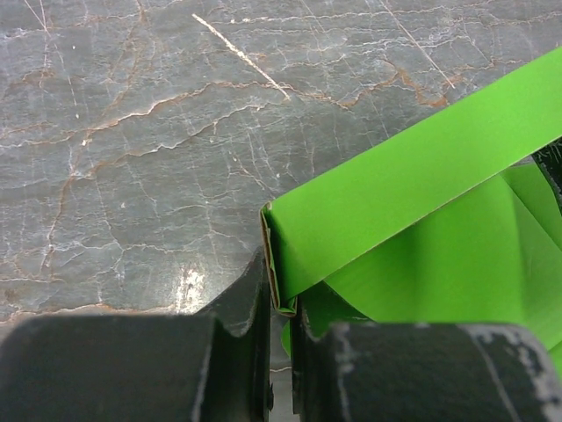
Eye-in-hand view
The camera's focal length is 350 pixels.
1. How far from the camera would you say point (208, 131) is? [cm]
17.0
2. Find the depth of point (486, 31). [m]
0.191
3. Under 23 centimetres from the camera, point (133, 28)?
yes
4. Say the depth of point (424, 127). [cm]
9.7
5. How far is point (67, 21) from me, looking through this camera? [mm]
176
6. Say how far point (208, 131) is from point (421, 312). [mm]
135
